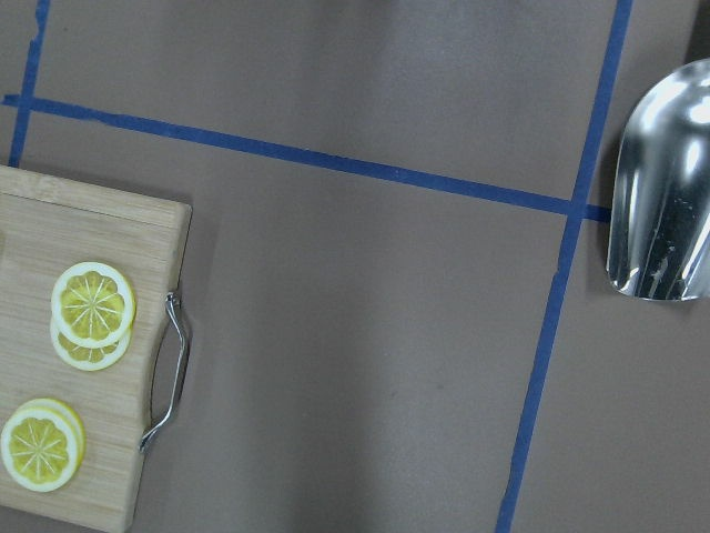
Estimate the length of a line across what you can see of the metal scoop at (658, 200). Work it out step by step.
True size ≈ 13.7 cm
Edge pixels: (658, 83), (658, 299)
Size in the image = 299 - 83 = 216 px
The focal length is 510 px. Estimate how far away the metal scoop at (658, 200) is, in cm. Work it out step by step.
Depth = focal length × true size / size in the image = 510 × 13.7 / 216 = 32.3 cm
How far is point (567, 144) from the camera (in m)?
0.344
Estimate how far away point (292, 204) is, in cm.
36.1
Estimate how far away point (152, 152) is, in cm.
36.8
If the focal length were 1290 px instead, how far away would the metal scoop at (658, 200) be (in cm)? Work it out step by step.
Depth = focal length × true size / size in the image = 1290 × 13.7 / 216 = 81.8 cm
